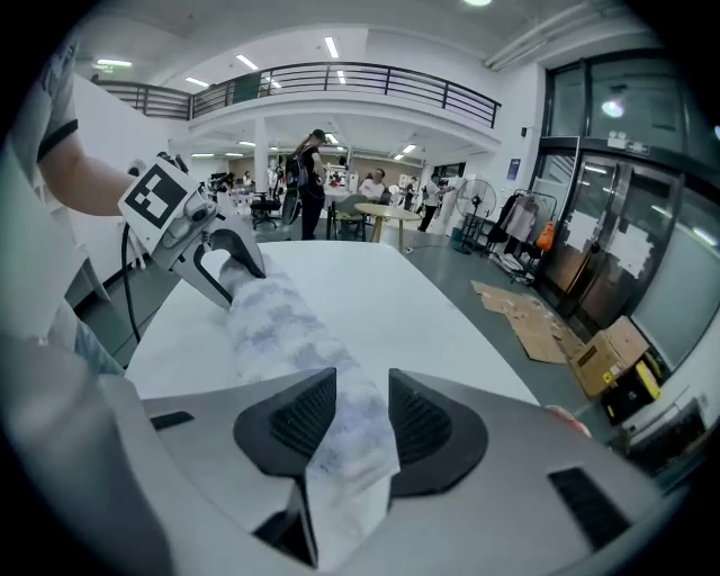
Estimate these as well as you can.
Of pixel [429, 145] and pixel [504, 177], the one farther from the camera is pixel [429, 145].
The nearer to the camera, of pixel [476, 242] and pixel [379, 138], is pixel [476, 242].
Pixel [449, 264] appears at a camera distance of 2.56 m.
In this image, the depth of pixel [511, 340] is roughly 1.26 m.
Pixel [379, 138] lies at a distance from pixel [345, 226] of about 3.45 m.
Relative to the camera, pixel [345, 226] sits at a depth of 2.98 m.
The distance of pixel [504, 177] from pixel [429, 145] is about 2.42 m.
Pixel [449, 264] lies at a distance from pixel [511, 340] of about 1.55 m.
